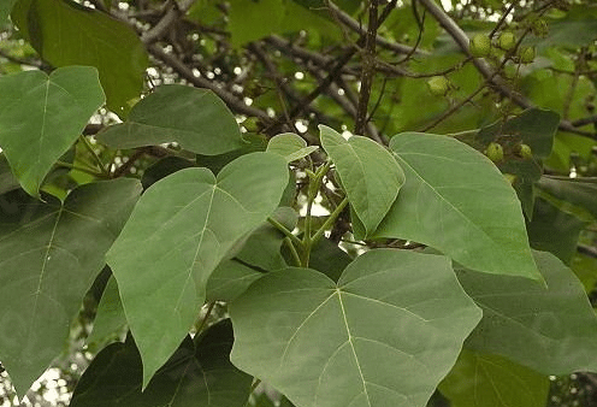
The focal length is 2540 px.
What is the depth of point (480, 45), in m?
2.485
